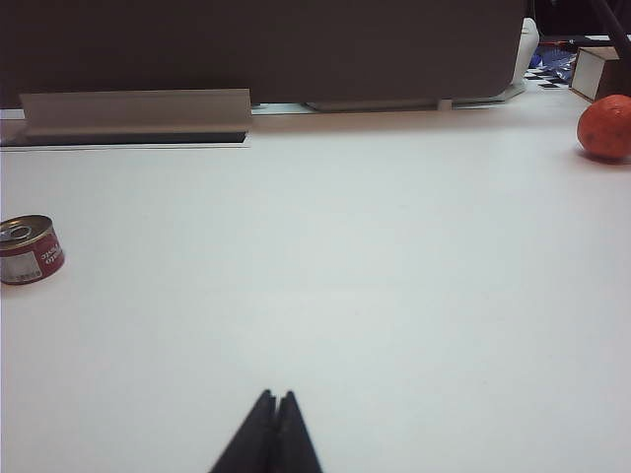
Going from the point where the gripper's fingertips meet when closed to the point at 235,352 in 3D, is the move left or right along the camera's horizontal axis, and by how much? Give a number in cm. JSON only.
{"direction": "left", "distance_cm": 4.9}

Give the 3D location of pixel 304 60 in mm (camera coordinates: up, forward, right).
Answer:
(272, 701, -27)

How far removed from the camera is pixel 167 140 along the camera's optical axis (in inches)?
26.31

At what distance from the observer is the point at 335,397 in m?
0.268

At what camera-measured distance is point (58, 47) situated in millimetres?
699

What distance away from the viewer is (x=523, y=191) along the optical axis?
49.2 cm

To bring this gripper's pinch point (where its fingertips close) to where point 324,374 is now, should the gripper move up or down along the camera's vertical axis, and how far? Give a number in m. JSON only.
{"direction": "down", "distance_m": 0.051}

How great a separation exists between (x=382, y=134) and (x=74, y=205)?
416 mm

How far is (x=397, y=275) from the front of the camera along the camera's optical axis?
370mm

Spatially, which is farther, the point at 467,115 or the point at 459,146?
the point at 467,115

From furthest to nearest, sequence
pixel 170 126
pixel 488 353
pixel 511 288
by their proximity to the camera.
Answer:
pixel 170 126 > pixel 511 288 > pixel 488 353

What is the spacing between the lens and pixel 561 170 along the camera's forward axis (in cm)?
53.5

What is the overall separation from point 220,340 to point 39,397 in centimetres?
11.2

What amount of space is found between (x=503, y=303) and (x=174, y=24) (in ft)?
2.011

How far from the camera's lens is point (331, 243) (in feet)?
1.358

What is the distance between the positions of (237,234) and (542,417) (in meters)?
0.292

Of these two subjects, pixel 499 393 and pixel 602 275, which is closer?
pixel 499 393

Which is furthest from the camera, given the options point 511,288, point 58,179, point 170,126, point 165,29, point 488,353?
point 170,126

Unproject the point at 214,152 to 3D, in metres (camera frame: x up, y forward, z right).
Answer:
(0.115, 0.622, -0.148)

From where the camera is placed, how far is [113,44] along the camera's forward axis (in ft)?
2.278

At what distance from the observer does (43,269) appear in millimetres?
377

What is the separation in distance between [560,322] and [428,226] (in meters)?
0.152

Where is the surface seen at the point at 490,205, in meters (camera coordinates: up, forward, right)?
(0.031, 0.467, 0.176)

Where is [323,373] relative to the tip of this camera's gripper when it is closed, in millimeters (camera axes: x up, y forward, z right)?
(-51, 188, 11)

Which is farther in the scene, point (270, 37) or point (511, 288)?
point (270, 37)

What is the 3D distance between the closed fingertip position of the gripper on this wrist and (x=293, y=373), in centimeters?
19.6

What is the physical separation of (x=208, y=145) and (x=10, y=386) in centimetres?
42.8
